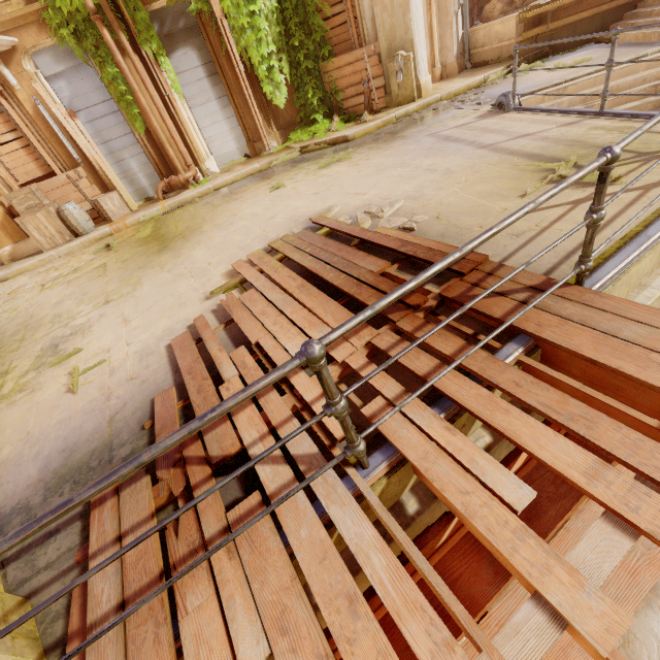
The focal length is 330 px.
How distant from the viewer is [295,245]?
4410 millimetres

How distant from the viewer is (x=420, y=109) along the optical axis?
366 inches

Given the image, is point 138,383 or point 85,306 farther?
point 85,306

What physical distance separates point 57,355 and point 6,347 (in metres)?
1.60

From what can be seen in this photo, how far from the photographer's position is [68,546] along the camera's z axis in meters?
2.13

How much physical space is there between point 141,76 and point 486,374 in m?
11.0

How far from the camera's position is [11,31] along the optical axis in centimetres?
768

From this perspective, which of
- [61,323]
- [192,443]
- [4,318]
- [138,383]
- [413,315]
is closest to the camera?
[192,443]

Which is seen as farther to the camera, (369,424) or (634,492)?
(369,424)

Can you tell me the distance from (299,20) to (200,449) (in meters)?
11.9

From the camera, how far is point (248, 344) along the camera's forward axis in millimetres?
3221

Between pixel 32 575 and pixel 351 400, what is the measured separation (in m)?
2.26

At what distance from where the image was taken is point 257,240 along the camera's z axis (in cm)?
534

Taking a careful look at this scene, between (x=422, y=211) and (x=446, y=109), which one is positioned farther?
(x=446, y=109)

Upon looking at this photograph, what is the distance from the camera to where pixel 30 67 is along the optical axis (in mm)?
8156

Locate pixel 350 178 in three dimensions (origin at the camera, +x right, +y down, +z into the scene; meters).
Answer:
(0.39, -2.93, 6.39)

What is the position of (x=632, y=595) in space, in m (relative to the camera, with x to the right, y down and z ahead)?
(1.54, 1.35, 1.68)

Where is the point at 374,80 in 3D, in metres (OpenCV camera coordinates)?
(1.35, -7.48, 9.91)

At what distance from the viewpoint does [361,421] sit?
2.18m

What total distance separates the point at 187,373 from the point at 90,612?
1.68m

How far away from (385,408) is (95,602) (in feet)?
6.01

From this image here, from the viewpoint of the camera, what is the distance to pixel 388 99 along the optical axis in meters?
10.1

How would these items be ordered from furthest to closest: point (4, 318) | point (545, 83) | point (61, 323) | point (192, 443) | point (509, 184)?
point (545, 83), point (4, 318), point (61, 323), point (509, 184), point (192, 443)
